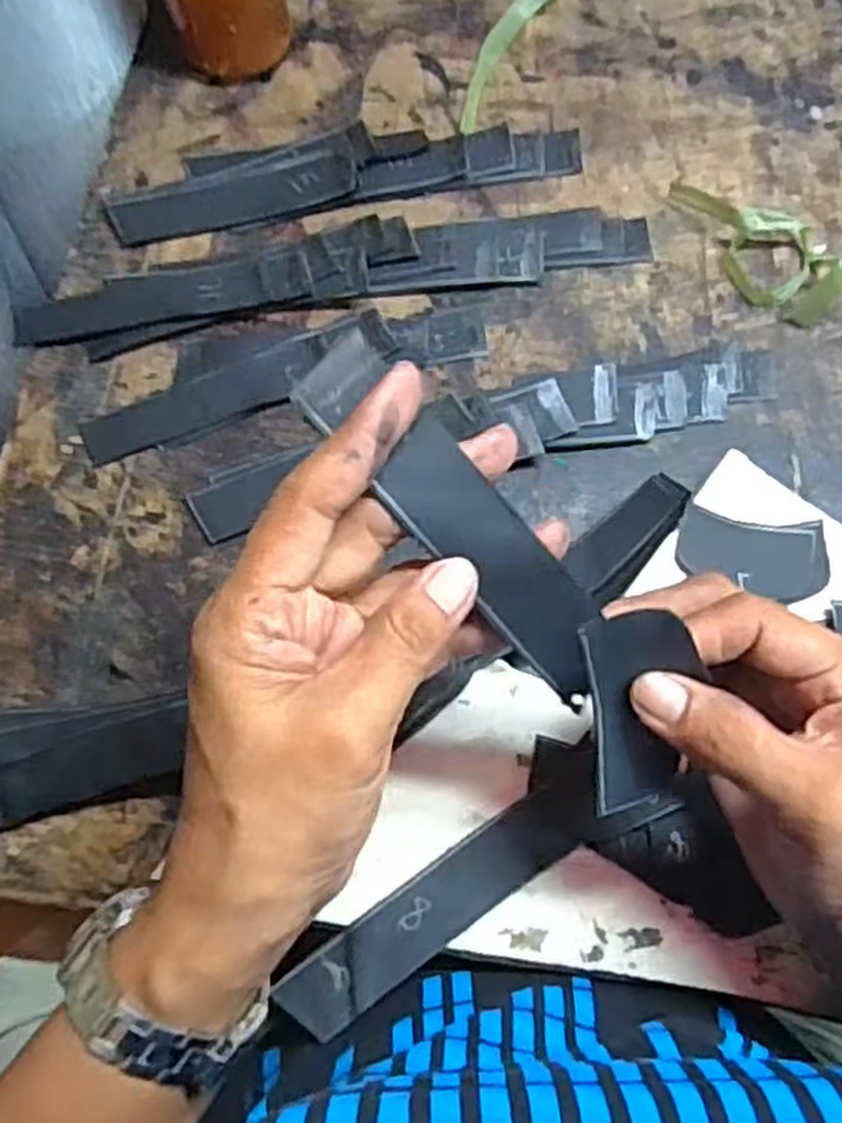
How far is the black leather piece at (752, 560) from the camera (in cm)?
37.6
